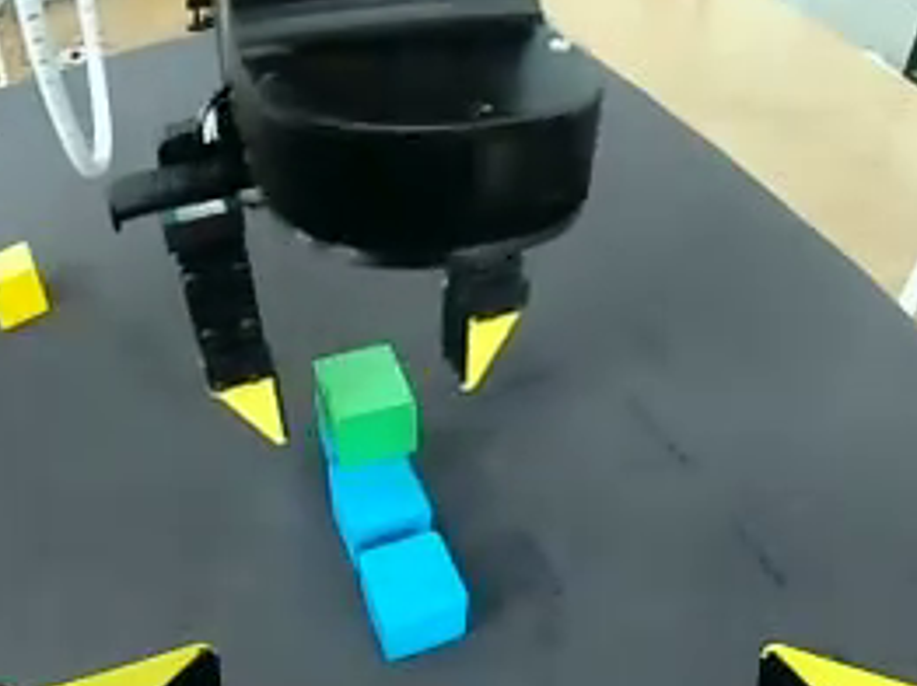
### For moving the green cube located at (365,404) to the yellow cube located at (8,274), state the direction in the image: up or down.
up

### The green cube located at (365,404) is fixed in place; which horizontal direction should the yellow cube located at (8,274) be shifted to reach it?
right

### Does the width of the green cube located at (365,404) fall short of 1.6 cm?
Nope.

